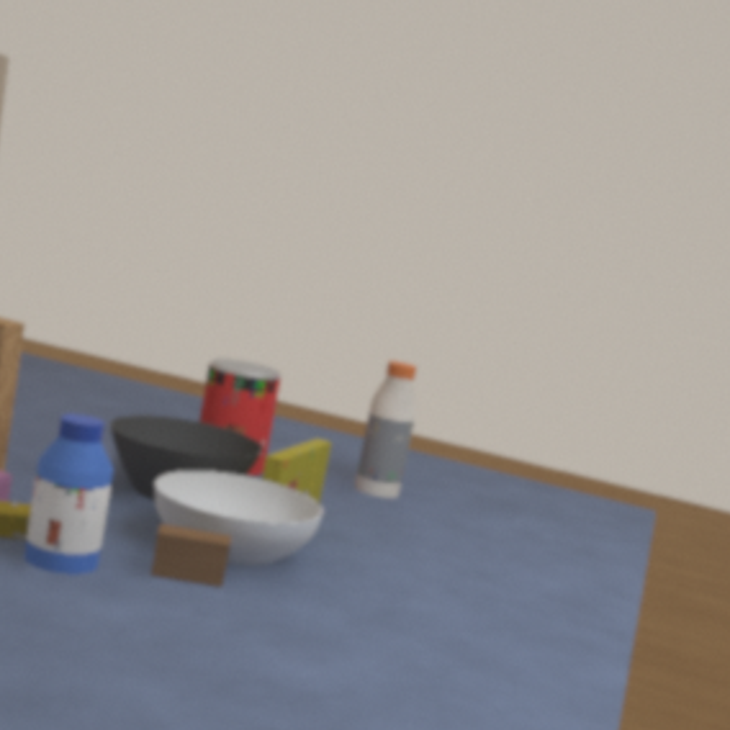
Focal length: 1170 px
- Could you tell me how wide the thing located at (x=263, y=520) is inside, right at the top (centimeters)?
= 13.3
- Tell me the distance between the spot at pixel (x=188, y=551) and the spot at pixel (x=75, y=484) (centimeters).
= 9.7
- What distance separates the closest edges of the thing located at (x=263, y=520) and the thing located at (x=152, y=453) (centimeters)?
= 1.4
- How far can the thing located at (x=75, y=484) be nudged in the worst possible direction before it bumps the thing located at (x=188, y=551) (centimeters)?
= 3.8
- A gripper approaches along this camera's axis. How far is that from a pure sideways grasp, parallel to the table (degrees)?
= 7
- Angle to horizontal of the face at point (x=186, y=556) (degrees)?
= 90
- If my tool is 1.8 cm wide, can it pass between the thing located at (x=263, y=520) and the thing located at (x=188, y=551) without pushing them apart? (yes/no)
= no
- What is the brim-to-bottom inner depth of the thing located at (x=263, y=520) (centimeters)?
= 4.2
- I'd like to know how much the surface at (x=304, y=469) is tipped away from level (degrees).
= 89
